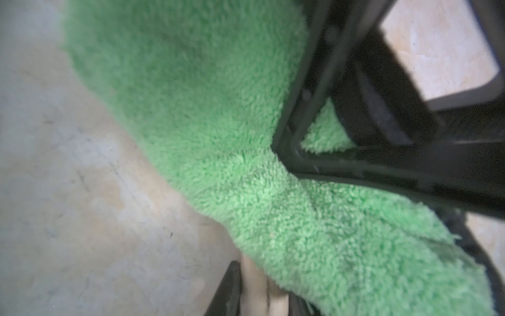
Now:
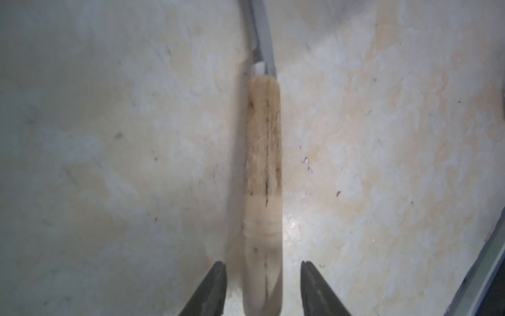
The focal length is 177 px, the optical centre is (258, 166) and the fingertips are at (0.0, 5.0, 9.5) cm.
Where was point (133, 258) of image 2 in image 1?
[142, 279]
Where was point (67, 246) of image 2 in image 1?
[70, 262]
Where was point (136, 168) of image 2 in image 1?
[154, 177]
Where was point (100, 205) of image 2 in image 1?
[112, 216]
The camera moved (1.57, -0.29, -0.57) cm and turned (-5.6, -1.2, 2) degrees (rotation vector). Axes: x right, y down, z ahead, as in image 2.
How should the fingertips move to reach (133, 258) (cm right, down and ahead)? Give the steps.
Same point in image 1: (142, 279)
Lens distortion: small
Corrected for the turn = (142, 279) rotated by (5.6, 1.2, -2) degrees = (157, 258)
Disparity in x = 157 − 133 = 24 px
Pixels from centre = 157 − 258 = -101 px
Depth = (focal length × move right − pixels from centre × move ahead) ÷ disparity = (177 × 1.57 − (-101) × (-0.57)) ÷ 24 = (277.89 − 57.57) ÷ 24 = 220.32 ÷ 24 = 9.2 cm
Right of the camera ≈ -6.5 cm
Down from the camera ≈ 4.5 cm
From the fingertips = (right, down, depth) − fingertips = (-6.5, 4.5, 9.2) − (0.0, 5.0, 9.5) = (-6.5, -0.5, -0.3) cm
Between the fingers? no
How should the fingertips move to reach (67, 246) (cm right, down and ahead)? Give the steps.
Same point in image 1: (70, 262)
Lens distortion: small
Corrected for the turn = (70, 262) rotated by (5.6, 1.2, -2) degrees = (89, 245)
Disparity in x = 89 − 67 = 22 px
Pixels from centre = 89 − 258 = -169 px
Depth = (focal length × move right − pixels from centre × move ahead) ÷ disparity = (177 × 1.57 − (-169) × (-0.57)) ÷ 22 = (277.89 − 96.33) ÷ 22 = 181.56 ÷ 22 = 8.3 cm
Right of the camera ≈ -9.0 cm
Down from the camera ≈ 3.5 cm
From the fingertips = (right, down, depth) − fingertips = (-9.0, 3.5, 8.3) − (0.0, 5.0, 9.5) = (-9.0, -1.5, -1.2) cm
Between the fingers? no
